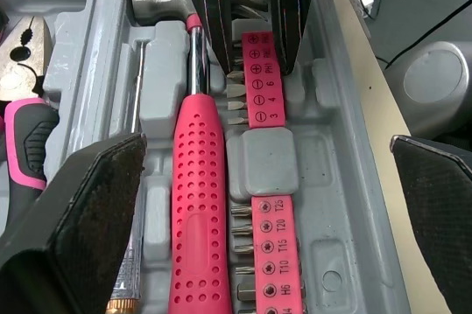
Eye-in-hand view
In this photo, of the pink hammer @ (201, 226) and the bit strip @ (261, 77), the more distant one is the bit strip.
